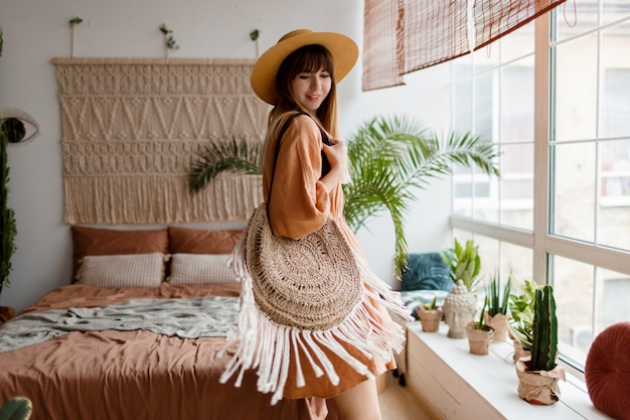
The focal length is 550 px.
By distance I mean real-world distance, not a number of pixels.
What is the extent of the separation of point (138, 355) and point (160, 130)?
2178 mm

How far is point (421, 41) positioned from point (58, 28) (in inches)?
106

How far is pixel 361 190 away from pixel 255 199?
3.96 feet

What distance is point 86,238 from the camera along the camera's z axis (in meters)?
4.05

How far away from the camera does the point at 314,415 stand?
220cm

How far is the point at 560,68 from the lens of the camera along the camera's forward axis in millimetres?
2777

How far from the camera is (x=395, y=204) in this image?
3.25 m

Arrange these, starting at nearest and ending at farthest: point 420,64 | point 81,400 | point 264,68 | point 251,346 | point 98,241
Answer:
point 251,346, point 264,68, point 81,400, point 420,64, point 98,241

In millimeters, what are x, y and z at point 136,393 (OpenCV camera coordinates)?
(-729, 747, 2236)

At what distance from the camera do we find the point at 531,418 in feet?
6.78

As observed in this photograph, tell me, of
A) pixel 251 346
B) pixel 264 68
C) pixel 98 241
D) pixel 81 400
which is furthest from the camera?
pixel 98 241

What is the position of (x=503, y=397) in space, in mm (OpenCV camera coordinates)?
(784, 777, 2277)

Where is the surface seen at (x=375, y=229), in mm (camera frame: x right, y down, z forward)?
(487, 153, 4383)

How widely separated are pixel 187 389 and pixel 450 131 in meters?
2.98

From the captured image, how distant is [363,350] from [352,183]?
80.2 inches

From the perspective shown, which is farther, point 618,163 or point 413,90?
point 413,90

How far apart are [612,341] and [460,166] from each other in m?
2.33

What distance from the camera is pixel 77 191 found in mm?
4121

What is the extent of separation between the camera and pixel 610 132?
7.98 feet

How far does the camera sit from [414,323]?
340 cm

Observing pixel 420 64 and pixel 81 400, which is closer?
pixel 81 400

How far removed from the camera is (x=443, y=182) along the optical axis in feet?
14.4

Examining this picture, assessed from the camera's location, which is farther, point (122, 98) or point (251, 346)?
point (122, 98)
